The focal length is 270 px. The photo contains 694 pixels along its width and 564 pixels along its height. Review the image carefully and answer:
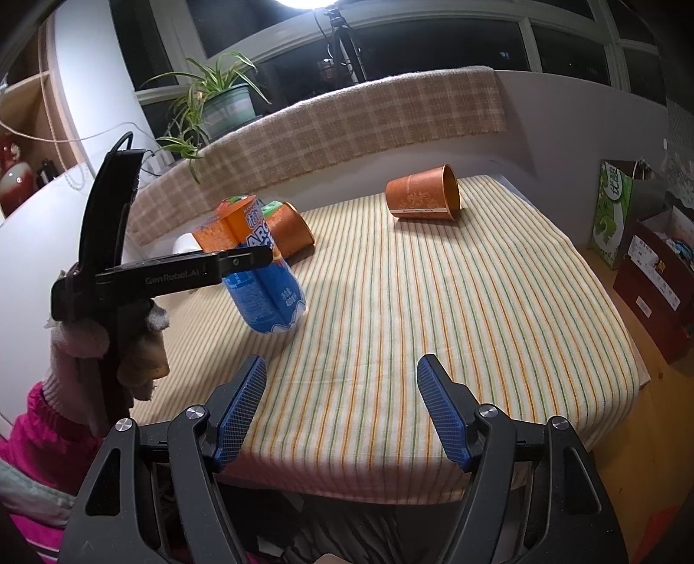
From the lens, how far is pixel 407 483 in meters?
0.148

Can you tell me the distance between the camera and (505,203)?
30.6cm

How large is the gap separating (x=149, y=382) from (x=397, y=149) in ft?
1.585

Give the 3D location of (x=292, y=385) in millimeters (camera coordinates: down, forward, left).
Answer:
(79, 209, 41)

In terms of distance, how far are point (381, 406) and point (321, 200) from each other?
415mm

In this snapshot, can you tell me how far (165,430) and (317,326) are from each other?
7.50 inches

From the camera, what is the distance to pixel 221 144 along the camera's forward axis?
0.422 meters

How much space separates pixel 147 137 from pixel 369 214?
2.750 ft

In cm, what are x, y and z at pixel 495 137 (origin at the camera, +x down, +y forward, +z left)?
(-28.2, 37.6, -28.5)

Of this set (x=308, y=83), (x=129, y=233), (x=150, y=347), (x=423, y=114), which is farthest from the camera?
(x=308, y=83)

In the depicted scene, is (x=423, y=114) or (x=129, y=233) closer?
(x=423, y=114)

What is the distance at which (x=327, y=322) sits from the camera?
25.2 centimetres

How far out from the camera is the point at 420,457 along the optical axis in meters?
0.138

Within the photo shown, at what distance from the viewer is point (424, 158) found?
1.394 feet

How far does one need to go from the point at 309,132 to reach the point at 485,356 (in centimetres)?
43.2

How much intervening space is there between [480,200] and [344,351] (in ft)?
0.938

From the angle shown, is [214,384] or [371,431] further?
[214,384]

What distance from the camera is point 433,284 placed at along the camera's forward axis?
0.244 meters

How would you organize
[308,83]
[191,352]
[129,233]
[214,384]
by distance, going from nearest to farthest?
1. [214,384]
2. [191,352]
3. [129,233]
4. [308,83]

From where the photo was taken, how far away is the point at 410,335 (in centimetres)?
21.1

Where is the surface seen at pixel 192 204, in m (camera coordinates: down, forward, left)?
(-0.191, 0.508, 0.334)

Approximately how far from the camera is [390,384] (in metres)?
0.185

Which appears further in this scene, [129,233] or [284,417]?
[129,233]
